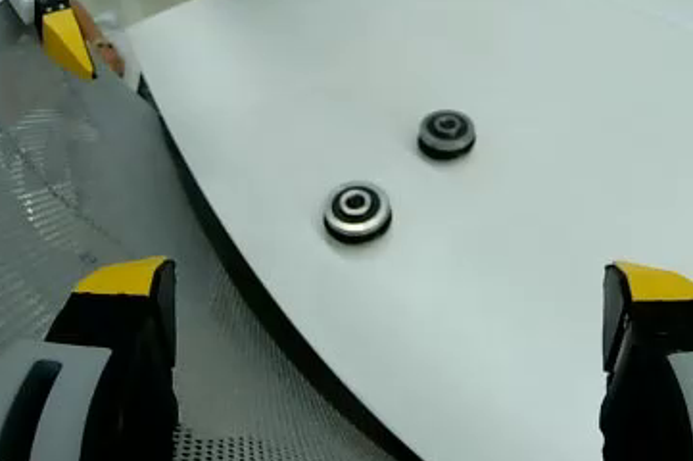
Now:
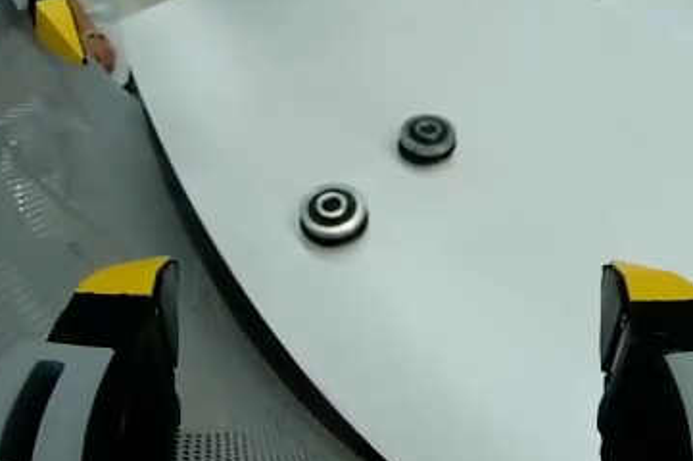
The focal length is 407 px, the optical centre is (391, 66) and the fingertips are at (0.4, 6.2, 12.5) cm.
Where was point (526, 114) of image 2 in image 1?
[541, 108]
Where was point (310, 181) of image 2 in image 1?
[332, 179]
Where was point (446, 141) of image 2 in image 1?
[465, 136]
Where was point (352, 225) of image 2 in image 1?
[375, 223]
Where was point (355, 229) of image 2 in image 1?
[378, 226]
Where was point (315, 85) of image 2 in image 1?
[331, 85]
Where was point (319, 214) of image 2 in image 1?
[343, 211]
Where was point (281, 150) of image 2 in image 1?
[300, 150]
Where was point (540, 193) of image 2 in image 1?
[558, 186]
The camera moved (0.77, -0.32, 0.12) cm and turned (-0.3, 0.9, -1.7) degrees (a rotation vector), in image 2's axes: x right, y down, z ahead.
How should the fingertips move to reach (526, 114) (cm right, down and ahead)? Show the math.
Same point in image 1: (541, 108)
Lens distortion: small
With the camera's turn undone = (541, 108) rotated by (0.3, -0.9, 1.7) degrees = (532, 110)
Parallax in x = 532 - 526 = 6 px, too small to triangulate
Depth by eye: about 34.3 cm
Right of the camera: about 12.0 cm
Down from the camera: about 4.2 cm
From the fingertips = (right, down, depth) - fingertips = (12.0, 4.2, 34.3) - (0.4, 6.2, 12.5) = (11.6, -2.0, 21.8) cm
Would closing now pinch that exact spot? no
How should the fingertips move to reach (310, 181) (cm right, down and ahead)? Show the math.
Same point in image 1: (332, 179)
Lens distortion: too large to triangulate
Depth by eye: about 28.2 cm
Right of the camera: about -5.9 cm
Down from the camera: about 8.3 cm
From the fingertips = (right, down, depth) - fingertips = (-5.9, 8.3, 28.2) - (0.4, 6.2, 12.5) = (-6.3, 2.1, 15.7) cm
Would closing now pinch that exact spot? no
